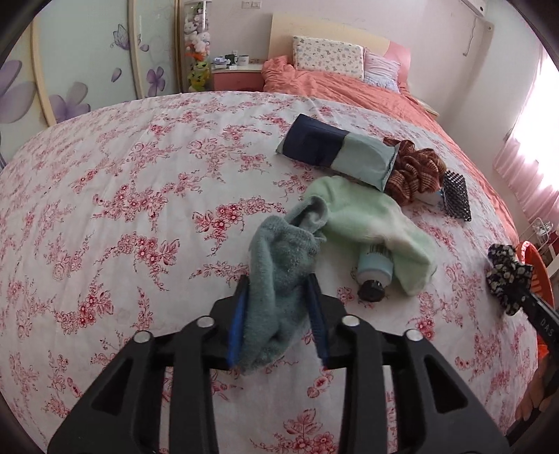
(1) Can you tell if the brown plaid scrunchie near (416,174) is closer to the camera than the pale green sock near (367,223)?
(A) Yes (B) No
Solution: B
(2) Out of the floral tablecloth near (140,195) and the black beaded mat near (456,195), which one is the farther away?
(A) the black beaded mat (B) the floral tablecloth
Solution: A
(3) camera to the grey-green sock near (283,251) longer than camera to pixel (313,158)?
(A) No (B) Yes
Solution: A
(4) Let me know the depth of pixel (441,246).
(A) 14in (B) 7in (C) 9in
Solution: B
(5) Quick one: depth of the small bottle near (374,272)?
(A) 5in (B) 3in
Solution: A
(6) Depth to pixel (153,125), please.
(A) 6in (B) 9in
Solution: B
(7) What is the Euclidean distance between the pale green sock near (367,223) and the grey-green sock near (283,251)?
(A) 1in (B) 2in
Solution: B
